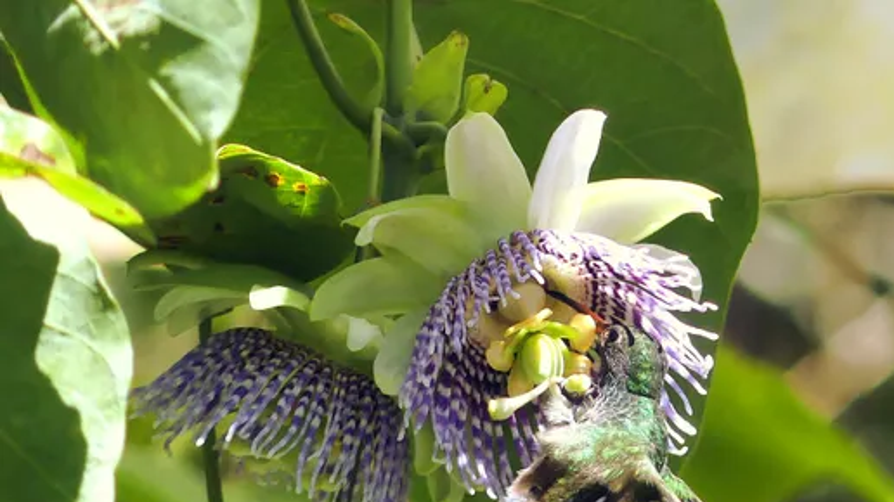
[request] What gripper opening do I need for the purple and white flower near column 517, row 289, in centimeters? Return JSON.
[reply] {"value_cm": 8.8}
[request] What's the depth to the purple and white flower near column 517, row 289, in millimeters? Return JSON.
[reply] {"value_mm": 519}
